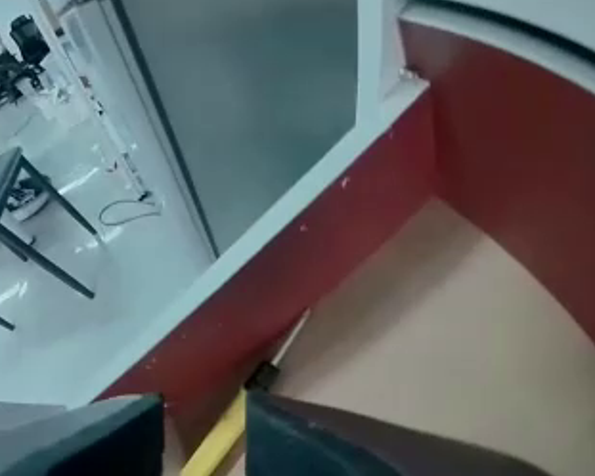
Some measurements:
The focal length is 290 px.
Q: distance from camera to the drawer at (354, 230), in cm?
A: Relative to the camera, the drawer at (354, 230) sits at a depth of 16.6 cm.
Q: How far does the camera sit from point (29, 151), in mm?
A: The range from the camera to point (29, 151) is 1441 mm.
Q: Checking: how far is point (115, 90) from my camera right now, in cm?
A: The distance from the camera to point (115, 90) is 32.9 cm.
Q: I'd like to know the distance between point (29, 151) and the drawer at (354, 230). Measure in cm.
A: A string stretched from point (29, 151) to the drawer at (354, 230) would measure 237.0 cm.
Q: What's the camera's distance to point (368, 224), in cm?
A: Point (368, 224) appears at a camera distance of 17.2 cm.
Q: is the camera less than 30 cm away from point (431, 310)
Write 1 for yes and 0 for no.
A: 1
